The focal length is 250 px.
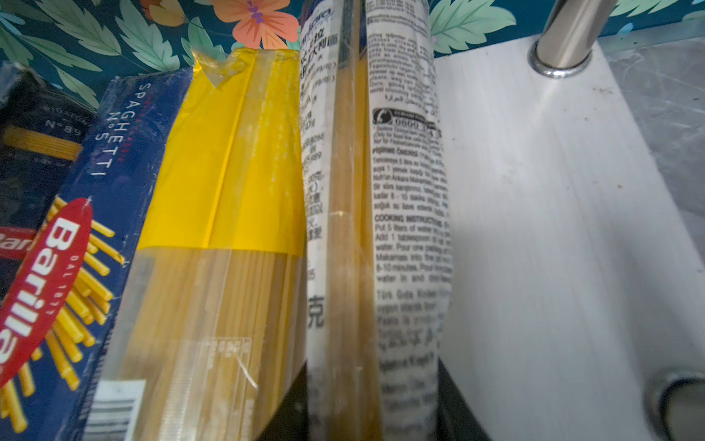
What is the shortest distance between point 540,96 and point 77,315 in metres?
0.247

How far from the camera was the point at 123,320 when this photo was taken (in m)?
0.109

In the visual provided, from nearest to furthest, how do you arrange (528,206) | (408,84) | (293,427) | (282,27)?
1. (293,427)
2. (408,84)
3. (528,206)
4. (282,27)

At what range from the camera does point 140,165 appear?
15.1 cm

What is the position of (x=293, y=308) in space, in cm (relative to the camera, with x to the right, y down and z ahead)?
(-2.6, 3.7, 11.7)

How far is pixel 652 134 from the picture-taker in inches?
6.40

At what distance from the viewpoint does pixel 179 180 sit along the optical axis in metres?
0.127

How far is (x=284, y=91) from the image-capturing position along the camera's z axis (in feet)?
0.481

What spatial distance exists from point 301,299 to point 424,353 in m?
0.069

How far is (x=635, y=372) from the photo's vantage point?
0.086m

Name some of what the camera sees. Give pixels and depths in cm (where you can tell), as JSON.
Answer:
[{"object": "clear bag", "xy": [407, 189]}, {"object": "shelf", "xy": [541, 227], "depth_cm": 10.9}]

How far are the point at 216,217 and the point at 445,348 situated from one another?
114 millimetres

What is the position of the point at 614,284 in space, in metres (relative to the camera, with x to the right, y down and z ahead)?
(0.106, 0.024, 0.095)

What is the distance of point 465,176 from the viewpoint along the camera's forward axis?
127 millimetres

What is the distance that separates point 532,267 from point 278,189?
12.1 centimetres

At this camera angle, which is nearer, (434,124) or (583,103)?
(434,124)

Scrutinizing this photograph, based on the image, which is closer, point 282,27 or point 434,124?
point 434,124

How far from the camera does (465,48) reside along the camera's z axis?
0.770 feet
